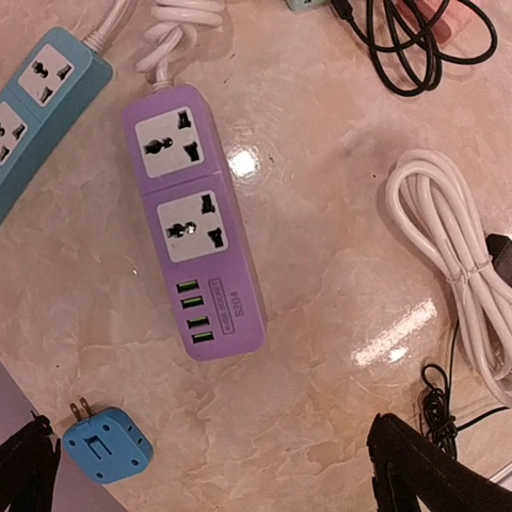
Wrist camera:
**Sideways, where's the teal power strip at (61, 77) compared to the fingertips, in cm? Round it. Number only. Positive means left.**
9

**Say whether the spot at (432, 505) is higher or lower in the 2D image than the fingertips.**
lower

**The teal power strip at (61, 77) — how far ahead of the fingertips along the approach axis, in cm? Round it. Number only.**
18

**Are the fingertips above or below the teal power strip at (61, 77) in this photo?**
below

